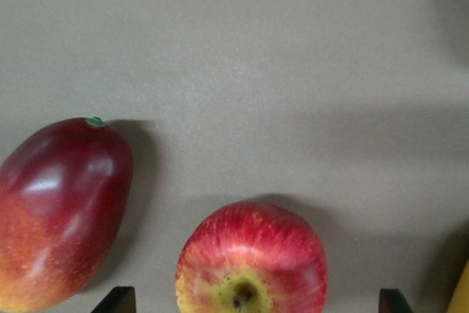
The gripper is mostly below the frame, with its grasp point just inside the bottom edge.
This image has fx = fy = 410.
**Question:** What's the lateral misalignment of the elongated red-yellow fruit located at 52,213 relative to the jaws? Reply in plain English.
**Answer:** Approximately 4.0 inches left.

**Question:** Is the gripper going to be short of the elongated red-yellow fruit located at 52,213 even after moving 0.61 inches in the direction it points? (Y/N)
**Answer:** Y

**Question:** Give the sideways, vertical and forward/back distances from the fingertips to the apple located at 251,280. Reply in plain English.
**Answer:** Looks like 0.1 inches left, 0.2 inches up and 0.7 inches forward.

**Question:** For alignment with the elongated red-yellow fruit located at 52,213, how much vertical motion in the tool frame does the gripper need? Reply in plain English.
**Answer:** 1.2 inches up.

